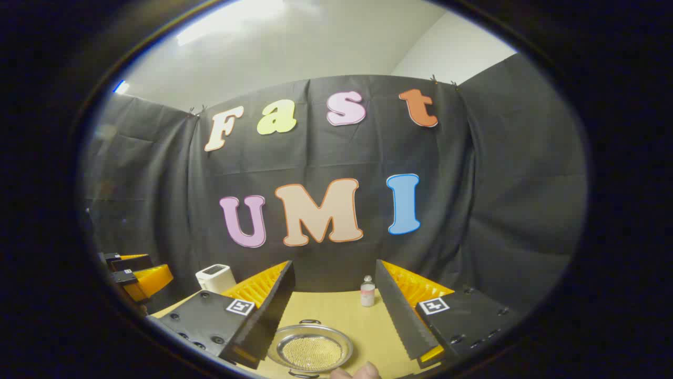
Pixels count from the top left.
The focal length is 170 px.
### please estimate depth for the spot at pixel 221,150
A. 29.9 inches
B. 12.0 inches
C. 19.0 inches
D. 47.1 inches
A

### Next: the spot at pixel 353,102 or the small bottle at 367,291, which is closer to the camera?
A. the small bottle at 367,291
B. the spot at pixel 353,102
A

### Could you estimate how far the spot at pixel 382,311 is from the camera?
A. 36.5 inches
B. 21.4 inches
B

### What's the z-distance of the spot at pixel 457,189 from the camera?
A. 15.5 inches
B. 29.0 inches
C. 8.3 inches
D. 54.4 inches
B

